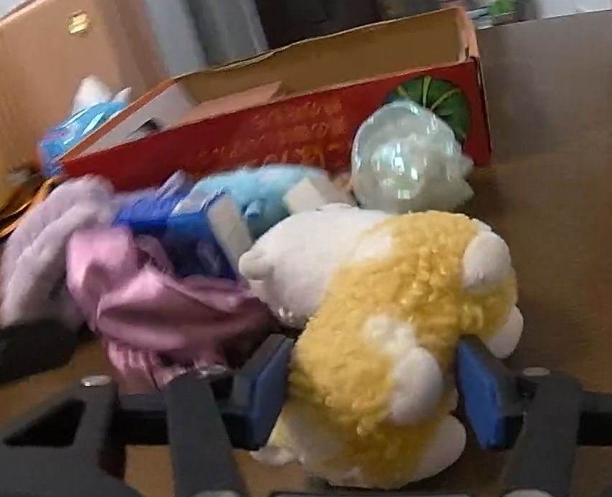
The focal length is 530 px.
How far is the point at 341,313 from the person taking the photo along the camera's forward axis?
0.452ft

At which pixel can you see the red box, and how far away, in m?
(302,129), 0.341 m

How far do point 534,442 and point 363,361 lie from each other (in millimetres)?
61

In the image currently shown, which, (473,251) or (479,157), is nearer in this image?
(473,251)

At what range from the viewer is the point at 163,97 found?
0.553m

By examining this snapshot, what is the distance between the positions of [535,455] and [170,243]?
0.780ft

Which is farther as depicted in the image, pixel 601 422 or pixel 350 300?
pixel 350 300

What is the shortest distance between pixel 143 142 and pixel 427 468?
1.031 feet

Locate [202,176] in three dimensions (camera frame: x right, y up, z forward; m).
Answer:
(-0.075, 0.051, 0.378)

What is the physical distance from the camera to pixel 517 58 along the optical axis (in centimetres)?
51.5

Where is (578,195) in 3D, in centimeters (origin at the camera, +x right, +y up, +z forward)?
(14.8, 2.8, 26.4)

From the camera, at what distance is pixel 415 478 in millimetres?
130

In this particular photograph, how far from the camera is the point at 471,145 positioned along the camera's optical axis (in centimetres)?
32.3

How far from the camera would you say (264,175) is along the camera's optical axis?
312 mm

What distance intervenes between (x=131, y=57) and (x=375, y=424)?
0.683 meters

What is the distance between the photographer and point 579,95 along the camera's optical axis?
38.1 cm

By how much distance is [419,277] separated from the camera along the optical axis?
13.9 cm

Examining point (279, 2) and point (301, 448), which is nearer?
point (301, 448)
